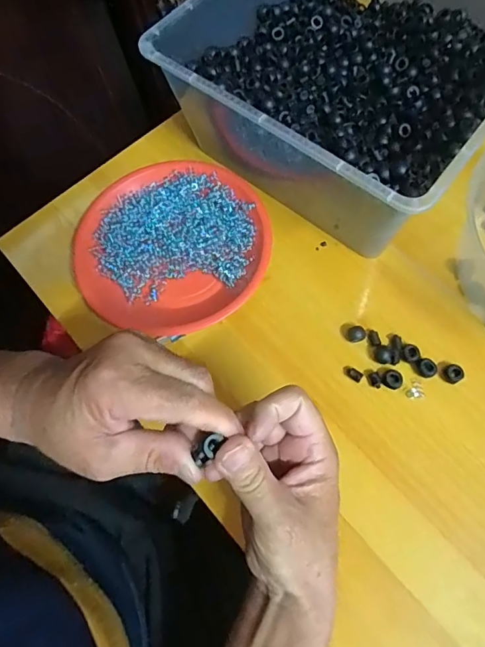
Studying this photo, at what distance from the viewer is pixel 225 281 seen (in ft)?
1.466

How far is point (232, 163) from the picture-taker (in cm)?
51.7

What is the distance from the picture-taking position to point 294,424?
0.284 m

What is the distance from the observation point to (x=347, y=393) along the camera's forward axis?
0.413m

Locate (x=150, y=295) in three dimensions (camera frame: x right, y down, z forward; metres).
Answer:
(-0.091, -0.030, 0.449)

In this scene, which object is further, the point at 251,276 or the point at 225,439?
the point at 251,276

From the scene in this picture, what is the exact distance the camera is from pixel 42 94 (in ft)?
1.854

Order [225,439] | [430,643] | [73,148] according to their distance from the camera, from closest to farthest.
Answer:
1. [225,439]
2. [430,643]
3. [73,148]

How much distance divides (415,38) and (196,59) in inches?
9.56

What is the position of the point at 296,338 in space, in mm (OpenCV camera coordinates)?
(53, 12, 431)

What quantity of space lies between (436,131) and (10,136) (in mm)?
560

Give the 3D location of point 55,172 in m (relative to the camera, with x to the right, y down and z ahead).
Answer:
(-0.305, -0.248, 0.719)

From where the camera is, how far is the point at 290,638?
287mm

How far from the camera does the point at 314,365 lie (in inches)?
16.59

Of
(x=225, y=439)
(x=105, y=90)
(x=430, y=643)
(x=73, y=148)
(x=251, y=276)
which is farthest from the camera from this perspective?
(x=73, y=148)

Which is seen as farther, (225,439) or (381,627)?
(381,627)

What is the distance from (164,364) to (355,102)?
0.362 metres

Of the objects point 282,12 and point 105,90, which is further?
point 105,90

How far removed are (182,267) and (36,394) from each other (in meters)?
0.217

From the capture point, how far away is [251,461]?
10.41 inches

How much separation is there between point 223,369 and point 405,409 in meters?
0.168

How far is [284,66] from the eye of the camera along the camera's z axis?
47.4cm

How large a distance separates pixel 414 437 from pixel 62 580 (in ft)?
0.976
